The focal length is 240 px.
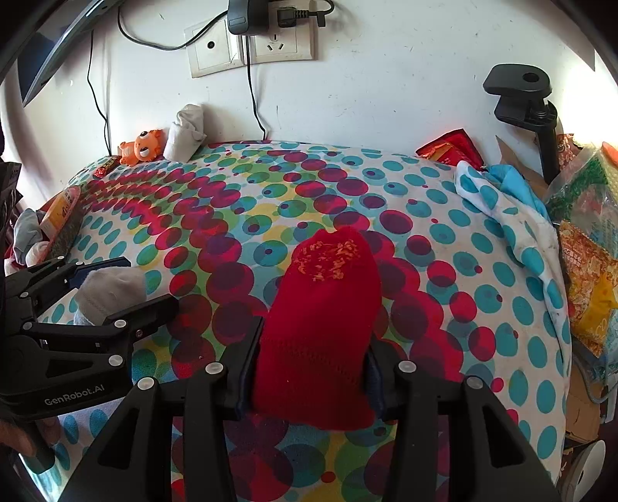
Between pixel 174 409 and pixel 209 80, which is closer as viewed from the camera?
pixel 174 409

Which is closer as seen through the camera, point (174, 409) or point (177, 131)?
point (174, 409)

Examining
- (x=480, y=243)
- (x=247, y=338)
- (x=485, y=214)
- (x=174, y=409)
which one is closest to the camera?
(x=174, y=409)

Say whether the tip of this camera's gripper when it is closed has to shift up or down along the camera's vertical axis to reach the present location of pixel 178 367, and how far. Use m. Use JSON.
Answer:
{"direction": "down", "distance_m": 0.025}

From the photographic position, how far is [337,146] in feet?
0.901

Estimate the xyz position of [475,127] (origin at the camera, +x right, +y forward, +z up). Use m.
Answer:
(0.209, 0.206, 0.168)

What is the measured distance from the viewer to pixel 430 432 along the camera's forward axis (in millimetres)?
45

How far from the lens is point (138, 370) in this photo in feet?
0.368

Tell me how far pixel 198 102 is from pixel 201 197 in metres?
0.174

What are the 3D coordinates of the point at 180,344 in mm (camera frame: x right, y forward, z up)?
(-79, 126, -51)

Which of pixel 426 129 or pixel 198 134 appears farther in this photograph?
pixel 198 134

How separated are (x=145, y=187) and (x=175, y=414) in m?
0.304

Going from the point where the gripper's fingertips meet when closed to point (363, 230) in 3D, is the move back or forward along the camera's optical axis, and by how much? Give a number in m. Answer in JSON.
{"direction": "forward", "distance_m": 0.048}

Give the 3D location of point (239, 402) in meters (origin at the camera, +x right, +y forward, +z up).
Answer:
(-0.022, 0.064, -0.044)

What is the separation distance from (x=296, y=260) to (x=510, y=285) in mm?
166

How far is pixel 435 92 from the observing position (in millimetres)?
193

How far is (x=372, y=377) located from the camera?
0.077 m

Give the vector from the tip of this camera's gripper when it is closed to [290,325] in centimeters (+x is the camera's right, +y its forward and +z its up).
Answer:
(-0.8, -4.5, 1.4)

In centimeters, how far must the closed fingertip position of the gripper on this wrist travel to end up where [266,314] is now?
2.8

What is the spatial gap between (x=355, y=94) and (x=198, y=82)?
21.5 centimetres

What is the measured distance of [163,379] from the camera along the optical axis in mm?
110

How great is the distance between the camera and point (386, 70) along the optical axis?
19.2cm

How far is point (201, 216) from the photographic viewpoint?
20.3 centimetres

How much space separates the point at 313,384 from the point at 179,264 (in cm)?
14.3

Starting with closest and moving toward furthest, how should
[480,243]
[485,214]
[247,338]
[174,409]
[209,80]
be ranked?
[174,409], [247,338], [480,243], [485,214], [209,80]

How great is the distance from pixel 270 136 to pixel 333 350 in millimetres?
302

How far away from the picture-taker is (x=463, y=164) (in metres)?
0.190
